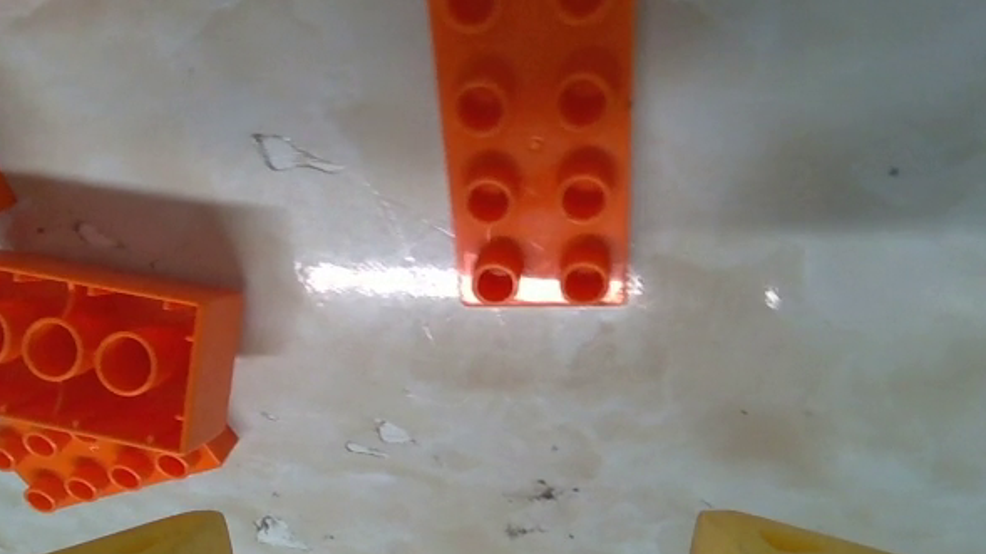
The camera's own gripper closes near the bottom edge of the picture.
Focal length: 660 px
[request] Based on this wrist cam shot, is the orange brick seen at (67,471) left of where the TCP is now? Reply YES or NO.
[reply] YES
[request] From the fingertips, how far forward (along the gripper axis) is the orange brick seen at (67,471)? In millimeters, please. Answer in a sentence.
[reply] Ignoring sideways offset, the orange brick seen at (67,471) is ahead of the fingertips along the approach axis by 69 millimeters.
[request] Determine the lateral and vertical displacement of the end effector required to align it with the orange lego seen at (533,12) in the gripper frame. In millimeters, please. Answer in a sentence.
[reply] To line the gripper up with the orange lego seen at (533,12) in its own frame, it should move 11 millimeters to the right and 68 millimeters up.
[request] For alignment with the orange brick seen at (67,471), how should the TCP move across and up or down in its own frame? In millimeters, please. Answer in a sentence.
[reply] Aligning the claw with the orange brick seen at (67,471) in gripper coordinates takes 105 millimeters to the left and 46 millimeters down.
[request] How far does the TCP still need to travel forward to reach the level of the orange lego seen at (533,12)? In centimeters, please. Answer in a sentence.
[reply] The remaining forward travel before the fingers are even with the orange lego seen at (533,12) is 4.0 centimeters.
